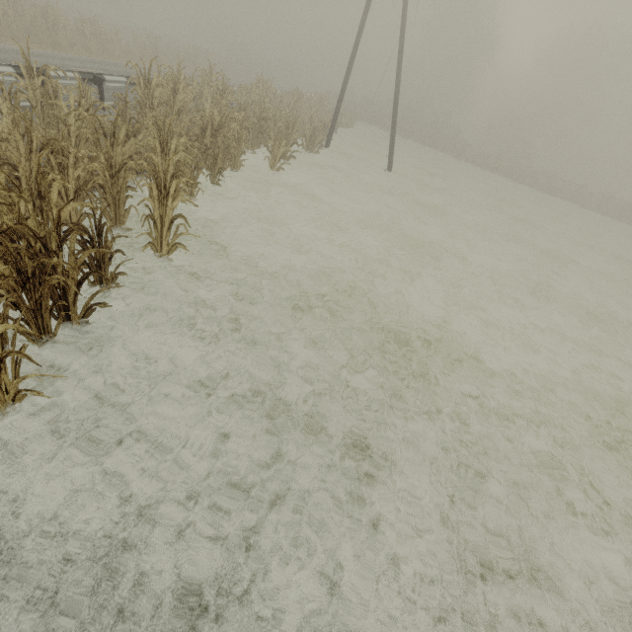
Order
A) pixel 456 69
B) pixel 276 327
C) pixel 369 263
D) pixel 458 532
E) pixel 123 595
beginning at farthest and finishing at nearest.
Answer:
pixel 456 69 → pixel 369 263 → pixel 276 327 → pixel 458 532 → pixel 123 595

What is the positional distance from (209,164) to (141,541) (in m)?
9.15

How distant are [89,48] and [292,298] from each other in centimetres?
2534

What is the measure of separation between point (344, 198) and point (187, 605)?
12.0m

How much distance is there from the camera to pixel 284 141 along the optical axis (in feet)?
34.7

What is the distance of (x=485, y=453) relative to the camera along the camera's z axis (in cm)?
440

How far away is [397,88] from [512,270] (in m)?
10.7

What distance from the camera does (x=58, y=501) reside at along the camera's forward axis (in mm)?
2643

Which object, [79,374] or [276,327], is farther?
[276,327]

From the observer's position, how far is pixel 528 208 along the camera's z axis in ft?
76.6

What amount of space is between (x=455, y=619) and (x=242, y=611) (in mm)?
1898

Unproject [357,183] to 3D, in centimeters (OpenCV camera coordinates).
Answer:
(198, -626, 1489)

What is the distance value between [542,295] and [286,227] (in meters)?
8.36

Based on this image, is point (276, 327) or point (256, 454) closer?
point (256, 454)

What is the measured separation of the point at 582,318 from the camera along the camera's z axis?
952cm

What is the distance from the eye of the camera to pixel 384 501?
3465 millimetres

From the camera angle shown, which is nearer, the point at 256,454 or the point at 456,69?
the point at 256,454

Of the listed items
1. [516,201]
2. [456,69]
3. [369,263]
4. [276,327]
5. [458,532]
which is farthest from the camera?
[456,69]

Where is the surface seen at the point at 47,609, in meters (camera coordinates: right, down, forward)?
(-1.84, 2.02, 2.17)

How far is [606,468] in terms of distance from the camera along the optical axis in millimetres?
4871
